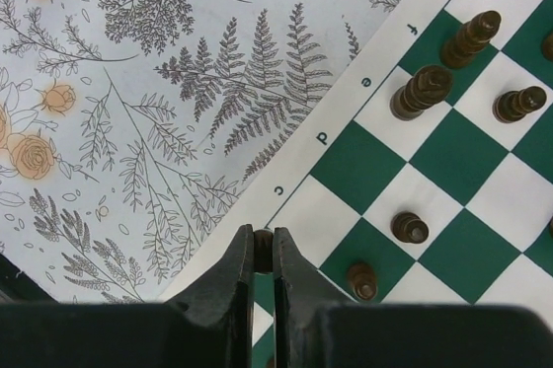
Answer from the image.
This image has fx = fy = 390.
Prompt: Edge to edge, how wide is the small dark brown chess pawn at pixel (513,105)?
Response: 1.2 centimetres

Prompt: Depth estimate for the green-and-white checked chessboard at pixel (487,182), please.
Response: Somewhere near 20.0 centimetres.

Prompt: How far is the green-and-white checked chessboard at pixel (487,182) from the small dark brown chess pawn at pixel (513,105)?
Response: My estimate is 4.0 centimetres.

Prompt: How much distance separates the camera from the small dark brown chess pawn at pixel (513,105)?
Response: 18.3 centimetres from the camera.

